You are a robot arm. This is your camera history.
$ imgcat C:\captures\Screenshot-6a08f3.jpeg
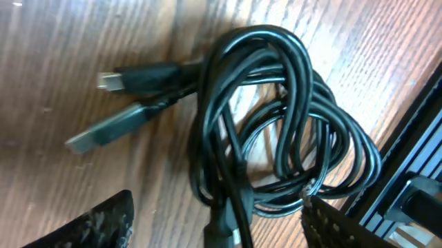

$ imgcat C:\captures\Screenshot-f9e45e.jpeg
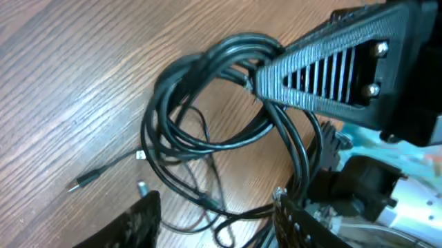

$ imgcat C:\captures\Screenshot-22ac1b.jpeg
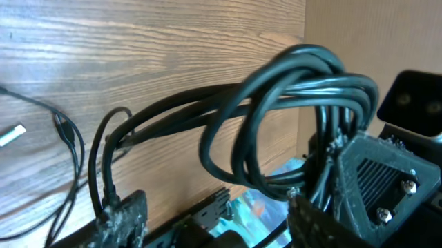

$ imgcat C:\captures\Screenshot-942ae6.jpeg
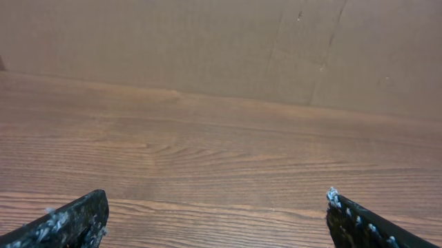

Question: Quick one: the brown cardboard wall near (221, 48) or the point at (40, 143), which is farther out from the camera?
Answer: the brown cardboard wall near (221, 48)

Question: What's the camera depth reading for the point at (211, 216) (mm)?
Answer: 286mm

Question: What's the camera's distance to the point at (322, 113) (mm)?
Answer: 614mm

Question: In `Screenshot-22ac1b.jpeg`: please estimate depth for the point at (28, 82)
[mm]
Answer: 258mm

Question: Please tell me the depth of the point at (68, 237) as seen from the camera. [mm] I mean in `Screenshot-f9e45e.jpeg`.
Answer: 281mm

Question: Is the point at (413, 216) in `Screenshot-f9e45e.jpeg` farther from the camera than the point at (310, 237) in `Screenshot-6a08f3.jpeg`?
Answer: yes

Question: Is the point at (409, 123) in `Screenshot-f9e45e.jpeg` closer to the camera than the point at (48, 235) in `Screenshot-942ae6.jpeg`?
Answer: no

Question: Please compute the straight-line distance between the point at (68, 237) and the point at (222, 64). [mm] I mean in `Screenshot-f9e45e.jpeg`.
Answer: 311mm

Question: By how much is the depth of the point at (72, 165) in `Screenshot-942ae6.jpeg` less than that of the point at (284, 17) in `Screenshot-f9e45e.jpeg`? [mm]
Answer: 173mm

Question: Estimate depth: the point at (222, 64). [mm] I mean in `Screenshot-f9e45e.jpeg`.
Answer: 110mm

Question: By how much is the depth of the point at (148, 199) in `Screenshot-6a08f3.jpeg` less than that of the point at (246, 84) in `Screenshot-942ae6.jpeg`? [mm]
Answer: 479mm

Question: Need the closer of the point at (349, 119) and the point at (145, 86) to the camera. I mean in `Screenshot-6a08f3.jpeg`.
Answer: the point at (145, 86)

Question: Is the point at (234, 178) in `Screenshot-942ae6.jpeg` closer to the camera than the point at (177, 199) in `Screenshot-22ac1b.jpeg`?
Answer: yes

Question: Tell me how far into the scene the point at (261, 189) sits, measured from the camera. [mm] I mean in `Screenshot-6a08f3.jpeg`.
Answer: 146mm

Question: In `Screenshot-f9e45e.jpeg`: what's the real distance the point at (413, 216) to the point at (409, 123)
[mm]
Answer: 242mm

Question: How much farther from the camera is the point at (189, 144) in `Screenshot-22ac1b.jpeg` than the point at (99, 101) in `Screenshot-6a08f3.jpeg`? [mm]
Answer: 348mm

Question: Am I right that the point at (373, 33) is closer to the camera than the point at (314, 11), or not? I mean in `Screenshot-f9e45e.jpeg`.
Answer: yes

